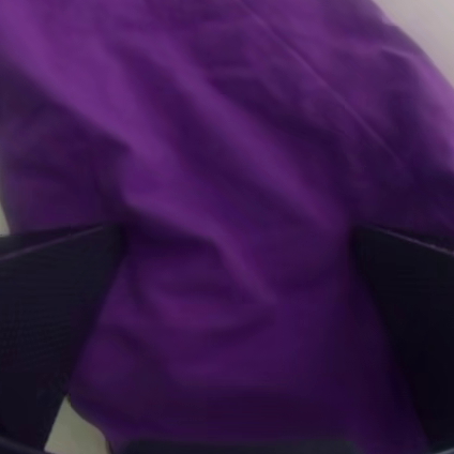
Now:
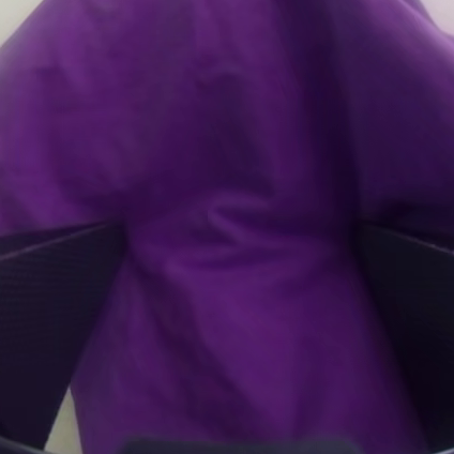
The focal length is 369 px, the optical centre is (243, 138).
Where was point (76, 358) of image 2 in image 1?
on the gripper
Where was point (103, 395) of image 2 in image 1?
on the gripper
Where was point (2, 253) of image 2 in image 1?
on the gripper
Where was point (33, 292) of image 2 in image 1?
on the gripper
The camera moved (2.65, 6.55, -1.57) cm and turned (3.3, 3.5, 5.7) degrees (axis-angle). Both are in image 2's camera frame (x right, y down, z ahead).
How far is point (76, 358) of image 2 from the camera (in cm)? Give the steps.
In image 1: it moves with the camera, so can't triangulate
Depth by eye: about 7.4 cm
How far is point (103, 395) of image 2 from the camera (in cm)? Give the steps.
In image 1: it moves with the camera, so can't triangulate
Depth by eye: about 8.1 cm
